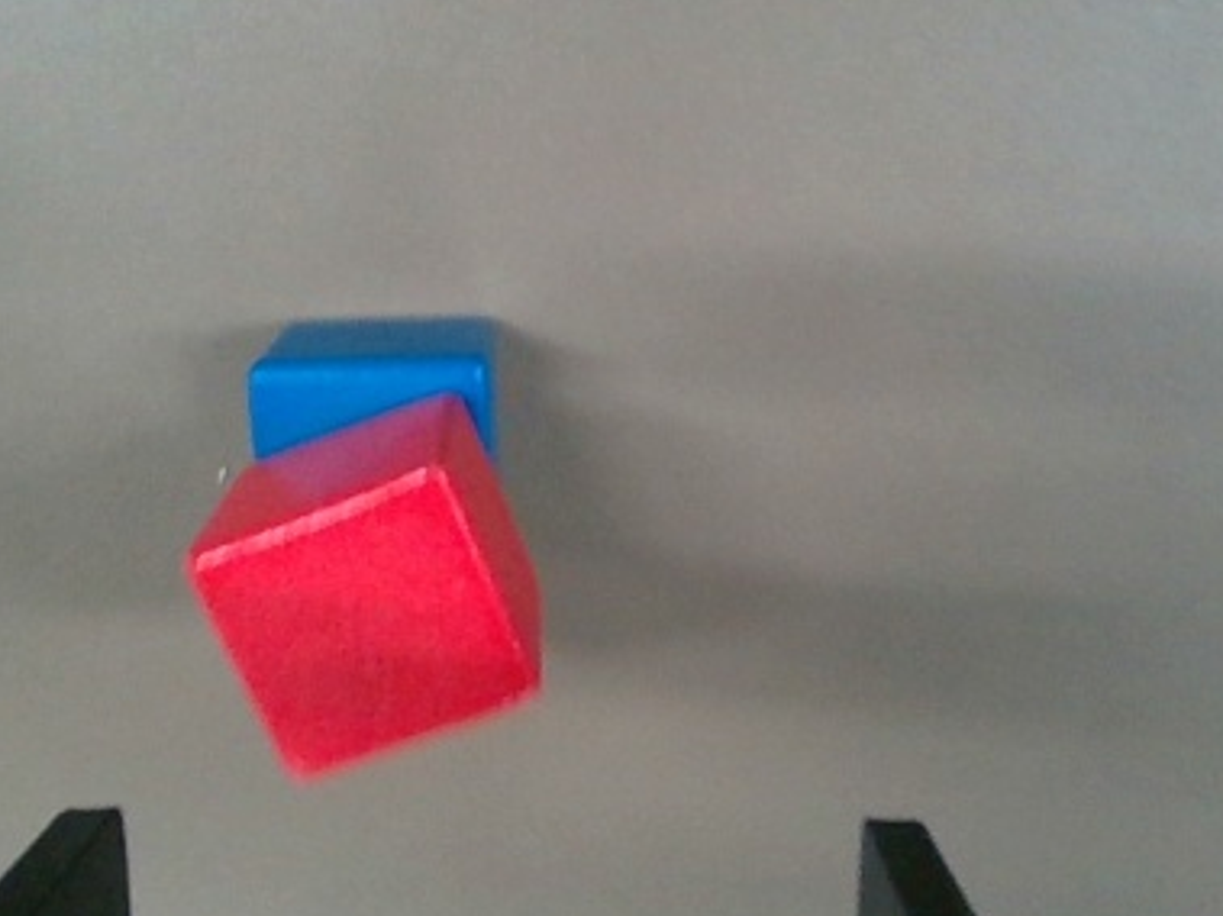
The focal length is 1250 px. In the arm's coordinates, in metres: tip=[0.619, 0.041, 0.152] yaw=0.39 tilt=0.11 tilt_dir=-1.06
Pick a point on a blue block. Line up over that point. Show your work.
Blue block: pixel (382, 382)
Spot straight below the gripper: (520, 650)
Error right in the picture ≈ -0.029 m
Error up in the picture ≈ 0.039 m
Picture right, in the arm's axes = (cos(yaw), sin(yaw)) = (cos(0.39), sin(0.39)) = (0.925, 0.380)
Picture up, in the arm's axes = (-sin(yaw), cos(yaw)) = (-0.380, 0.925)
Move = error right × picture right + error up × picture up = -0.029 × (0.925, 0.380) + 0.039 × (-0.380, 0.925) = (-0.042, 0.025) m
New position = tip + move = (0.619, 0.041) + (-0.042, 0.025) = (0.577, 0.066) m
Length of the move = √((-0.042)² + 0.025²) = 0.049 m
Lined up before moving (within 0.02 m)? 0.049 ≥ 0.02, so no
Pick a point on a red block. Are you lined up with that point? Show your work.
Red block: pixel (366, 627)
Spot straight below the gripper: (520, 650)
Error right in the picture ≈ -0.027 m
Error up in the picture ≈ 0.005 m
Picture right, in the arm's axes = (cos(yaw), sin(yaw)) = (cos(0.39), sin(0.39)) = (0.925, 0.380)
Picture up, in the arm's axes = (-sin(yaw), cos(yaw)) = (-0.380, 0.925)
Move = error right × picture right + error up × picture up = -0.027 × (0.925, 0.380) + 0.005 × (-0.380, 0.925) = (-0.027, -0.006) m
New position = tip + move = (0.619, 0.041) + (-0.027, -0.006) = (0.592, 0.035) m
Length of the move = √((-0.027)² + (-0.006)²) = 0.028 m
Lined up (within 0.02 m)? 0.028 ≥ 0.02, so no
